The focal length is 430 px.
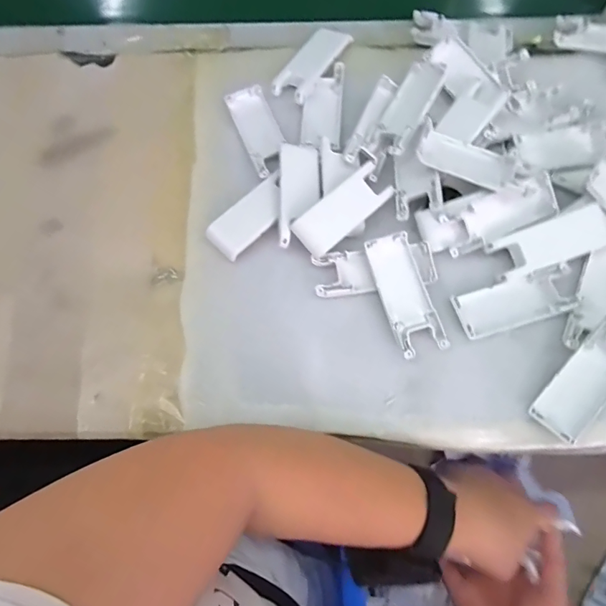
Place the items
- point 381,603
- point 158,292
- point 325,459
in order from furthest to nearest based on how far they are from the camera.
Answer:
point 381,603 > point 158,292 > point 325,459

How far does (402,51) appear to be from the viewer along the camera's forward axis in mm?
458

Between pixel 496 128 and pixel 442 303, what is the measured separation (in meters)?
0.181

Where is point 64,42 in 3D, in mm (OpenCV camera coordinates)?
(-269, -293, 467)

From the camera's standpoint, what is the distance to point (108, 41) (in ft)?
1.533

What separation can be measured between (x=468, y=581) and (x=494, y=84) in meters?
0.455

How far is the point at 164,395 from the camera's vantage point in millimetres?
358

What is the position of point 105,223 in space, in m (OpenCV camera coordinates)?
(-0.187, -0.075, 0.395)

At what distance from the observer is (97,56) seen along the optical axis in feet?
1.507

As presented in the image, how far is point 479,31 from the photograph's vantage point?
446mm

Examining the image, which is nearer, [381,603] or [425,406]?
[425,406]

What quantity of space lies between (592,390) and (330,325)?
8.29 inches

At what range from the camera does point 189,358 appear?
0.361 m

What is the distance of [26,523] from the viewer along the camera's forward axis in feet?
0.650

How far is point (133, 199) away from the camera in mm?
401

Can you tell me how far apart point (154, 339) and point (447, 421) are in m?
0.257

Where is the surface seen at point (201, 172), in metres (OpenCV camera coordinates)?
(-0.099, -0.127, 0.410)

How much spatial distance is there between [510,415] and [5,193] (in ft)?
1.646

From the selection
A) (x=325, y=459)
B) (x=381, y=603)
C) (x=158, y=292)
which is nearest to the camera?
(x=325, y=459)

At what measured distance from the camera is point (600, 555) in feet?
1.814

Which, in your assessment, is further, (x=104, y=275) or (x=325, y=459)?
(x=104, y=275)

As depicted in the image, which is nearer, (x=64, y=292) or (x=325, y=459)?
(x=325, y=459)

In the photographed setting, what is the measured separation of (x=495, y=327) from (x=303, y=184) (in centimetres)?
20.9
